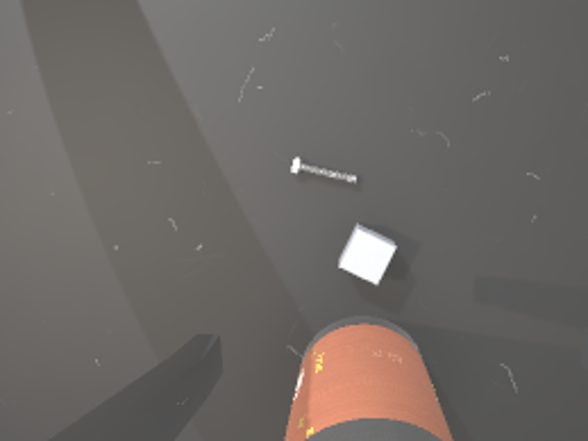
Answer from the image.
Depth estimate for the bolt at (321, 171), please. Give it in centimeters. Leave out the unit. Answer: 27.0
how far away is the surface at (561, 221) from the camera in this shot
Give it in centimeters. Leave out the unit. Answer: 26.5
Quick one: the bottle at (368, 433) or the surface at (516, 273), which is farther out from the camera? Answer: surface at (516, 273)
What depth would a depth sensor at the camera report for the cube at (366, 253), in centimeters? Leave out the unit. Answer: 25.6
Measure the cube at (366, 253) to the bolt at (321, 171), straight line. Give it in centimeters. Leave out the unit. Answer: 4.8
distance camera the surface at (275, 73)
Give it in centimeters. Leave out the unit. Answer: 27.2
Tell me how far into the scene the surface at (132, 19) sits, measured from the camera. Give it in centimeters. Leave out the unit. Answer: 27.6
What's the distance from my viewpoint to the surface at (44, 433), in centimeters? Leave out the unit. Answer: 31.2
